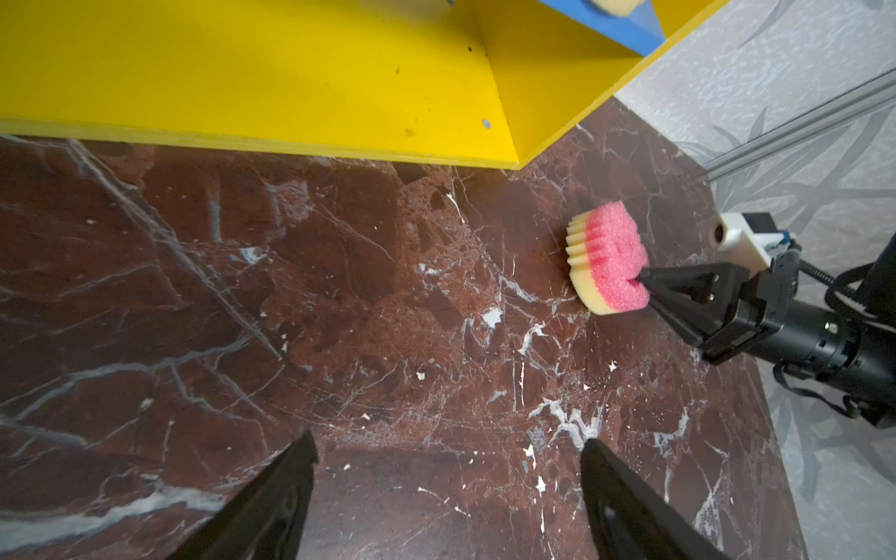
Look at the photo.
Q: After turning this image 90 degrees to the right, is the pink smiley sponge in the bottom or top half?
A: bottom
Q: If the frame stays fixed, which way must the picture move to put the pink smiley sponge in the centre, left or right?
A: left
